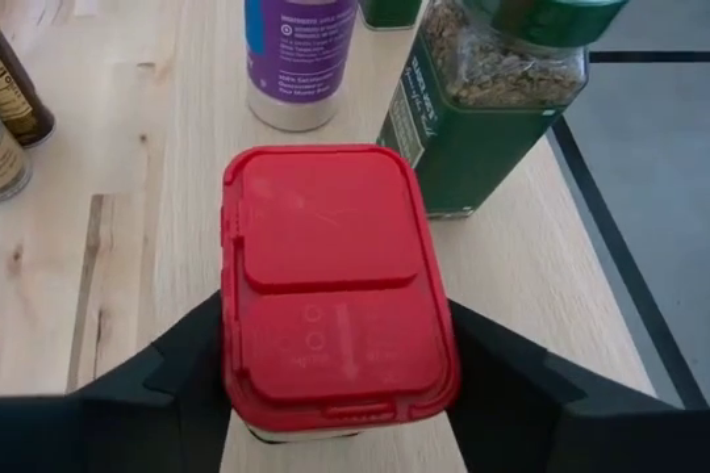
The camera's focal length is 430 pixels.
> To pass between the lid located at (342, 361) and the green-lidded jar located at (495, 71) without going around either, which side of the lid located at (342, 361) should the fingers skim past, right or left?
right
> If objects are stored in an array ordered by image column, with index 0 at the left, which gets index 0: the green-lidded jar located at (495, 71) or the lid located at (342, 361)?
the lid
> Viewed upside down, would the green-lidded jar located at (495, 71) look lower in the photo than the lid located at (342, 361)?
yes
